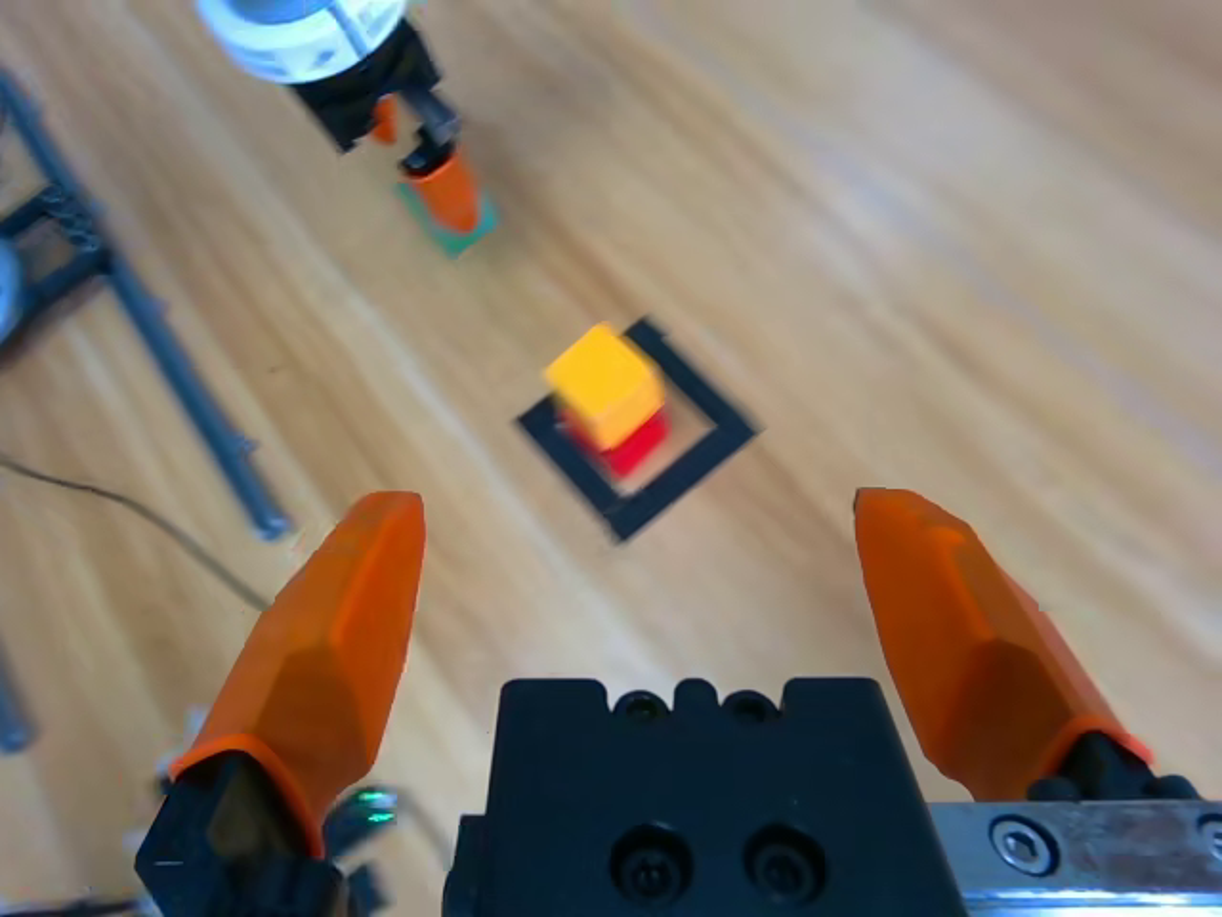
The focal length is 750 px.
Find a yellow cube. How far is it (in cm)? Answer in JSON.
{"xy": [604, 381], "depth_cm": 35.4}
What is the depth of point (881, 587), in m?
0.134
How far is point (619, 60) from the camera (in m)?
0.517
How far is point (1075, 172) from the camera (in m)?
0.438
